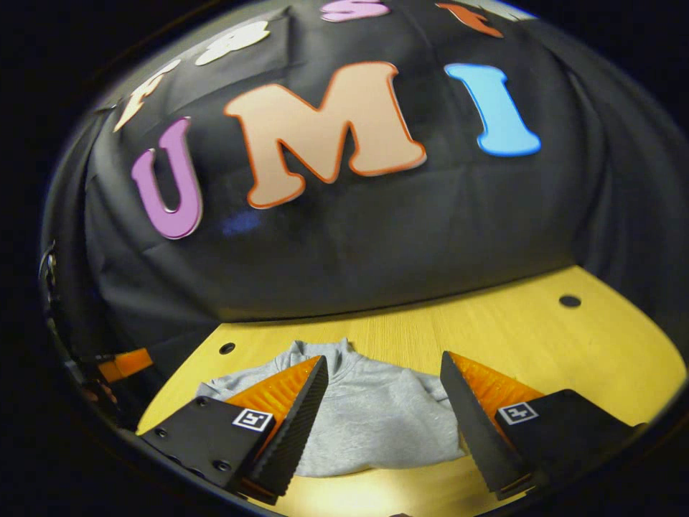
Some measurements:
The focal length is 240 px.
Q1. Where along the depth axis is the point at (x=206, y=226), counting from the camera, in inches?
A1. 18 inches

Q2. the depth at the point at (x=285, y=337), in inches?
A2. 22 inches

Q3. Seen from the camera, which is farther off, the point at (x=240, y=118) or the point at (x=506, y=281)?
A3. The point at (x=506, y=281)

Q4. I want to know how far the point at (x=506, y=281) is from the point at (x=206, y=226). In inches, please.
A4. 28 inches

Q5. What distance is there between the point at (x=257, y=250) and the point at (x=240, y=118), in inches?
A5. 13 inches

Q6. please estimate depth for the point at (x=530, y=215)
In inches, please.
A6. 14 inches

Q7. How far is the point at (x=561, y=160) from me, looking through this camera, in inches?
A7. 12 inches

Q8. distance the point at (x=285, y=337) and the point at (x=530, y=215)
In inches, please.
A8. 27 inches

